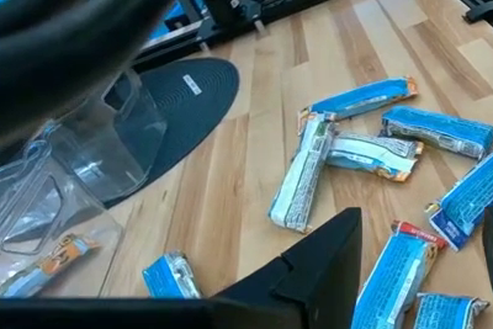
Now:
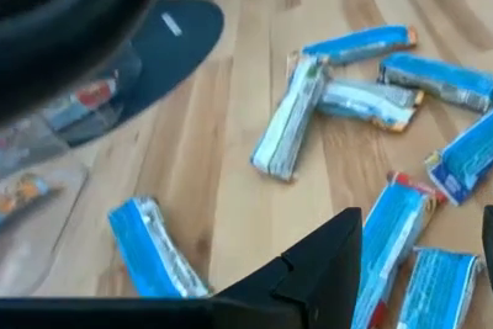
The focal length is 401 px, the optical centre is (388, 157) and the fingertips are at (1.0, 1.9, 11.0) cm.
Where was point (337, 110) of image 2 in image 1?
[344, 162]
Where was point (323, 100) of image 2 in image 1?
[332, 154]
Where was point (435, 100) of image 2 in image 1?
[434, 150]
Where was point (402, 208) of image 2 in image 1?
[406, 257]
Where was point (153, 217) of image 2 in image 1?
[183, 273]
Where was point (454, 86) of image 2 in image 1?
[450, 137]
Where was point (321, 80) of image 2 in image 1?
[329, 135]
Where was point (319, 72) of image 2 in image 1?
[328, 126]
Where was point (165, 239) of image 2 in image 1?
[195, 294]
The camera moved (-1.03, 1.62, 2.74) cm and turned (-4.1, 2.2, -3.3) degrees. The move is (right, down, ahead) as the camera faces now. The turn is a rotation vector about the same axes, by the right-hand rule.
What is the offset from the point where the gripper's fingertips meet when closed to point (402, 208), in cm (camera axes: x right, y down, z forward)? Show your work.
In image 1: (406, 257)
Lens distortion: small
Corrected for the turn = (406, 257) rotated by (4.1, -2.2, 3.3) degrees = (386, 227)
Shift in y = 227 - 208 = 19 px
Pixels from centre = 227 - 157 = 70 px
Depth = (focal length * move down - pixels from centre * move ahead) / shift = (401 * 1.62 - 70 * 2.74) / 19 = (649.62 - 191.8) / 19 = 457.82 / 19 = 24.1 cm
Right of the camera = (x - centre x) * depth / focal length = (402 - 388) * 24.1 / 401 = 0.8 cm
Down from the camera = (y - centre y) * depth / focal length = (208 - 157) * 24.1 / 401 = 3.1 cm
Offset = (right, down, depth) - fingertips = (0.8, 3.1, 24.1) - (1.0, 1.9, 11.0) = (-0.2, 1.2, 13.1) cm
If I closed now, would that point be between the fingertips? no
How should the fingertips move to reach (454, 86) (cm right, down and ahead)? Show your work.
In image 1: (450, 137)
Lens distortion: small
Corrected for the turn = (450, 137) rotated by (4.1, -2.2, 3.3) degrees = (437, 111)
Shift in y = 111 - 86 = 25 px
Pixels from centre = 111 - 157 = -46 px
Depth = (focal length * move down - pixels from centre * move ahead) / shift = (401 * 1.62 - (-46) * 2.74) / 25 = (649.62 - (-126.04)) / 25 = 775.66 / 25 = 31.0 cm
Right of the camera = (x - centre x) * depth / focal length = (454 - 388) * 31.0 / 401 = 5.1 cm
Down from the camera = (y - centre y) * depth / focal length = (86 - 157) * 31.0 / 401 = -5.5 cm
Offset = (right, down, depth) - fingertips = (5.1, -5.5, 31.0) - (1.0, 1.9, 11.0) = (4.1, -7.4, 20.0) cm
If I closed now, would that point be between the fingertips? no
